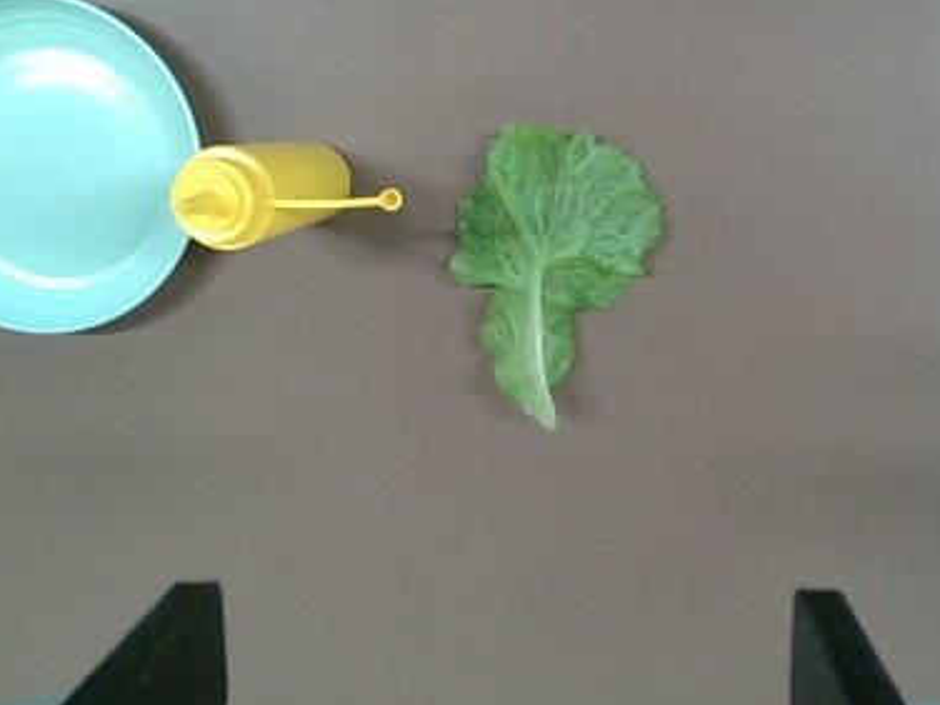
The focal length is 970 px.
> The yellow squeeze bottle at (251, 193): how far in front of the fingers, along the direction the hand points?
Looks like 27.7 centimetres.
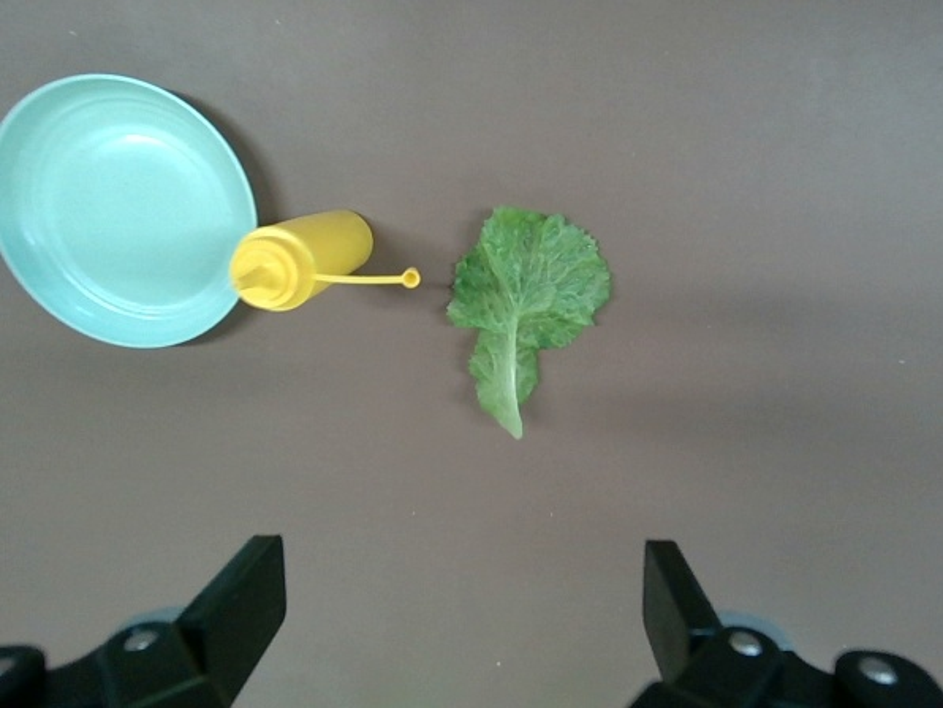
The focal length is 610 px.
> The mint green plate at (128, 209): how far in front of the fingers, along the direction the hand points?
Looks like 32.0 centimetres.
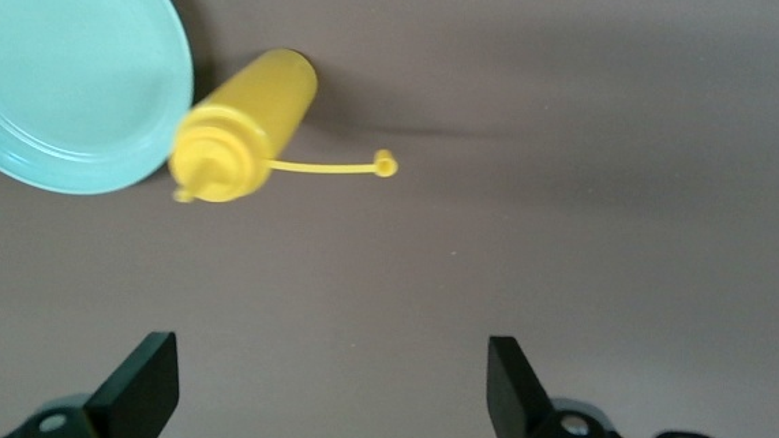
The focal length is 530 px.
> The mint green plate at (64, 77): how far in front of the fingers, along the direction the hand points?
Looks like 22.8 centimetres.
